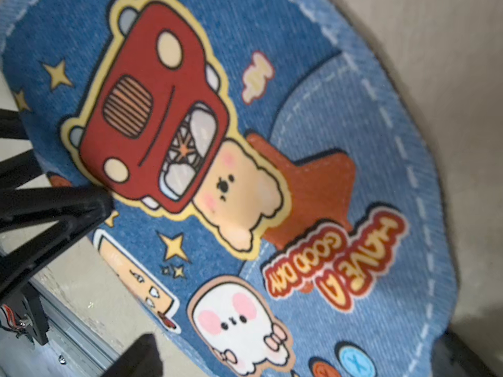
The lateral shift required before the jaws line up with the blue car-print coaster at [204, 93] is 2.6 centimetres left.
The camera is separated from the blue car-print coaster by 9.7 centimetres.
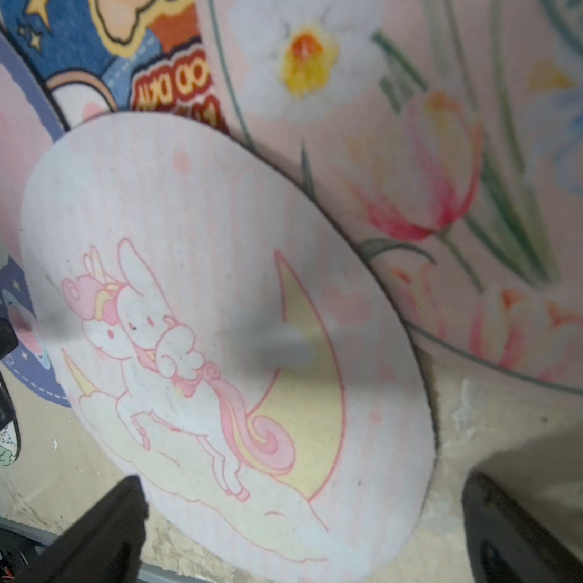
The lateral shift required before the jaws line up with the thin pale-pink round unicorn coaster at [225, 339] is 2.8 centimetres left.
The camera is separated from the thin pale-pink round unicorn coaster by 12.0 centimetres.
